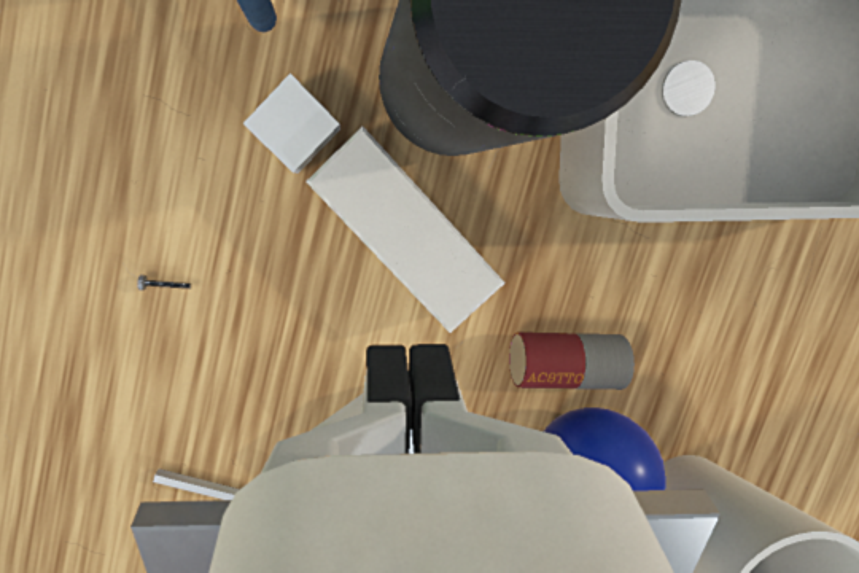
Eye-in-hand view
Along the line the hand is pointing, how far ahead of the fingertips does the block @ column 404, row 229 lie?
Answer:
4 in.
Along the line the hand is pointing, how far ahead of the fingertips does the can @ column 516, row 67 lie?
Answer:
1 in.
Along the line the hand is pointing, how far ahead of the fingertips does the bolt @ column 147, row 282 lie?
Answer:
4 in.
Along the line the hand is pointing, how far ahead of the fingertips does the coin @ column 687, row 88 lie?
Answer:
6 in.
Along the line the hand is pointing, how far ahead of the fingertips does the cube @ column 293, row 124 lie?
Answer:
4 in.
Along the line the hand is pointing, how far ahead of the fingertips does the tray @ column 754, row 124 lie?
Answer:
6 in.
